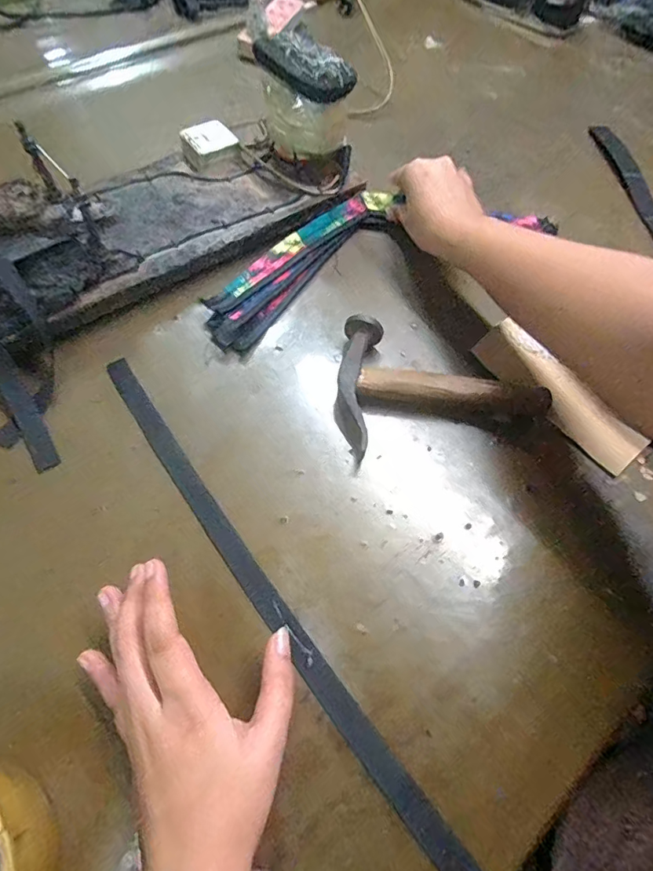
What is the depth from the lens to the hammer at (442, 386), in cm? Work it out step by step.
Edge pixels: (335, 397), (551, 397)
Real span parallel to the image plane ≈ 17.5 cm
Span in the image = 551 - 335 = 216 px
Focal length ≈ 460 px
Distance from the camera = focal length × real span / span in the image = 460 × 17.5 / 216 = 37.3 cm
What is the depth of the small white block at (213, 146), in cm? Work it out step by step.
Edge pixels: (184, 157), (236, 136)
Real span parallel to the image plane ≈ 5.8 cm
Span in the image = √((236 - 184)² + (157 - 136)²) = 56 px
Distance from the camera = focal length × real span / span in the image = 460 × 5.8 / 56 = 47.6 cm
